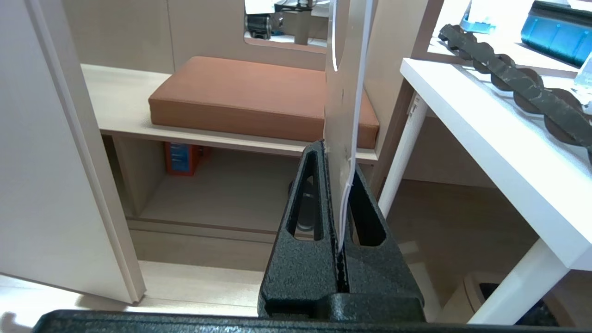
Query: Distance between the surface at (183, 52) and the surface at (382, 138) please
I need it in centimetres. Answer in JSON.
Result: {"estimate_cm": 88.0}
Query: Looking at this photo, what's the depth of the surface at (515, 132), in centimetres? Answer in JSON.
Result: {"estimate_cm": 42.9}
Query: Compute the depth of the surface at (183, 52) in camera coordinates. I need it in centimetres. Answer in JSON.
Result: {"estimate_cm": 122.2}
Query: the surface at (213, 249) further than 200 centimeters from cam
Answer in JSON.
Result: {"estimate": false}
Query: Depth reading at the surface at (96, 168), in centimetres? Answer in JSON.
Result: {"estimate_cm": 62.1}
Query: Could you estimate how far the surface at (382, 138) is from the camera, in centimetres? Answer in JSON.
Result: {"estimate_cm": 89.5}
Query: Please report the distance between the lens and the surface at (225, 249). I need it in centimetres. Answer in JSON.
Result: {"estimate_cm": 110.2}
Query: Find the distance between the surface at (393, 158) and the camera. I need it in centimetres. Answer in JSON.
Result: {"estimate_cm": 84.3}
